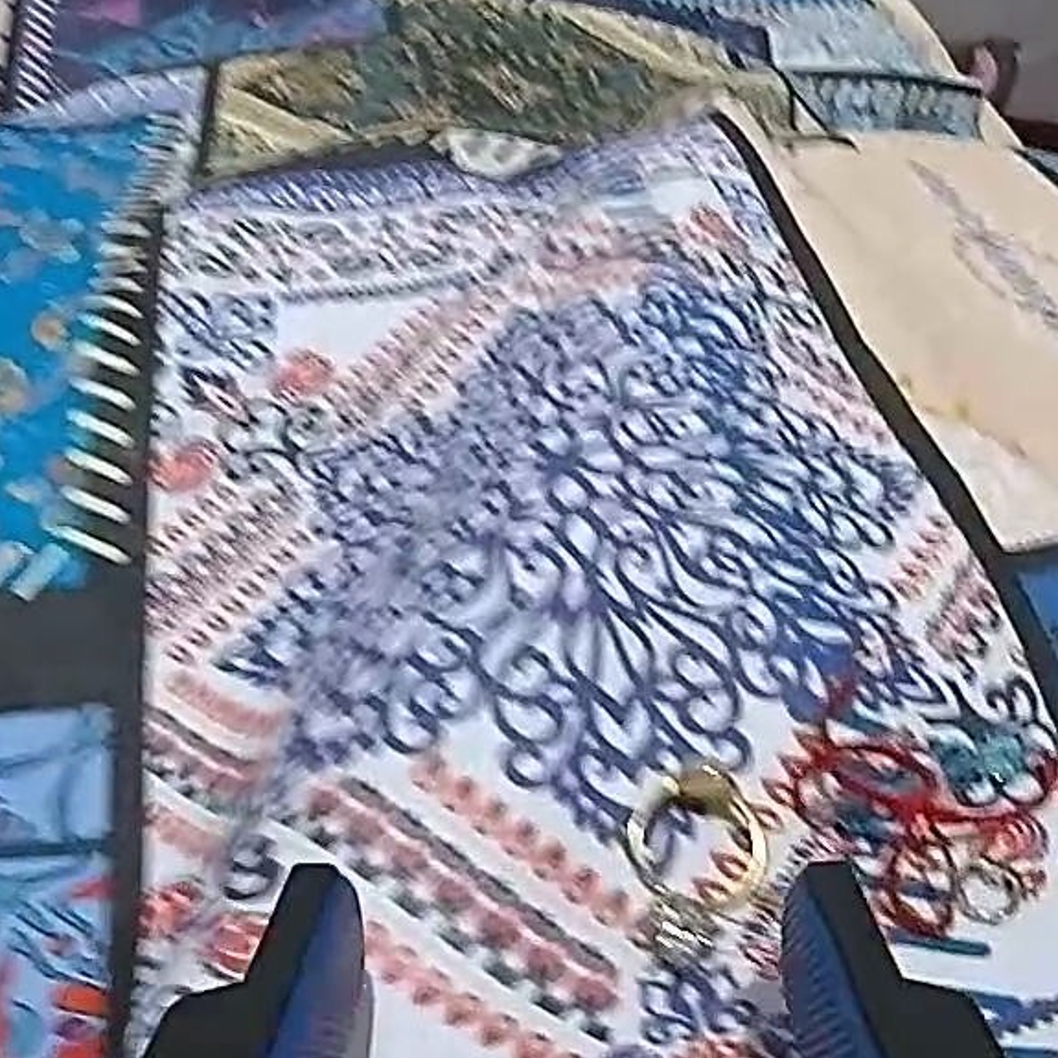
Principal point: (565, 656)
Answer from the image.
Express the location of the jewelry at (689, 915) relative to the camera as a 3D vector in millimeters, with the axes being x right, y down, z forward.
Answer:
(15, 41, 148)
